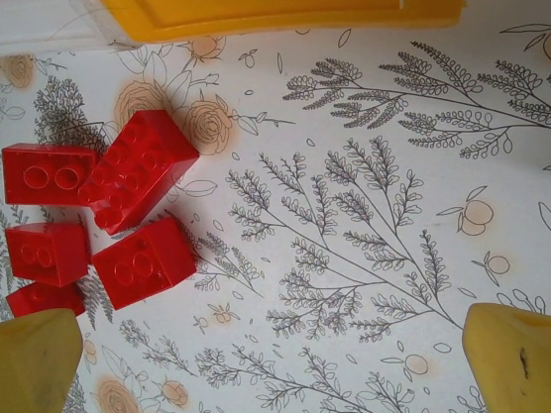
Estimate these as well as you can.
### In the camera view, which horizontal direction from the small red lego near column 153, row 258 is the gripper in?
right

### For alignment with the gripper, which side of the frame should the long red lego near column 151, row 153 be shifted toward?
right

### Which way, up or down in the image, would the long red lego near column 151, row 153 have to slide to end up at the small red lego near column 153, row 258?
down

